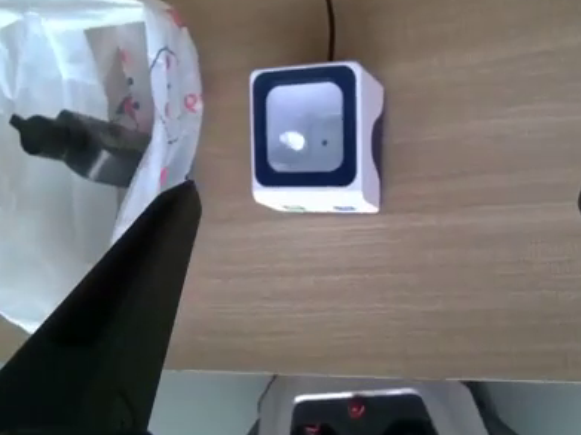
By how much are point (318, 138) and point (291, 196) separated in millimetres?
49

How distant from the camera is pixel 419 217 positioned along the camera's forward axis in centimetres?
38.3

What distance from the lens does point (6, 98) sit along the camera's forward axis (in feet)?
1.690

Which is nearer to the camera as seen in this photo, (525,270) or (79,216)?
(525,270)

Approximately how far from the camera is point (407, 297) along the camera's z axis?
1.250 ft

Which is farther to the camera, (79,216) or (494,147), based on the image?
(79,216)

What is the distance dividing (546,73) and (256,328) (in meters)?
0.317

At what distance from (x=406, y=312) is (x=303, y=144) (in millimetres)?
155

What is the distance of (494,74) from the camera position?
0.368m

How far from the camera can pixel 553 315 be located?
0.336 meters

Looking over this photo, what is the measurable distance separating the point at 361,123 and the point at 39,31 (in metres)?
0.311

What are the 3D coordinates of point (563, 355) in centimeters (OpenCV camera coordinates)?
(19.8, 10.0, 33.1)

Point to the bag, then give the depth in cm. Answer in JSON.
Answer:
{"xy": [31, 236], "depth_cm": 51.5}

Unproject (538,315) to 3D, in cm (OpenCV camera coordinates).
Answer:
(18.3, 7.3, 34.0)

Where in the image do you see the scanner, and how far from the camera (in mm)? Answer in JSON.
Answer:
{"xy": [314, 141], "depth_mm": 370}

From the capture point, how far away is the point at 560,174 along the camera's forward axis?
0.342 meters

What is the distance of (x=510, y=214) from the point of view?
0.355m

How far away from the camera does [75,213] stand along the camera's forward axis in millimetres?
515
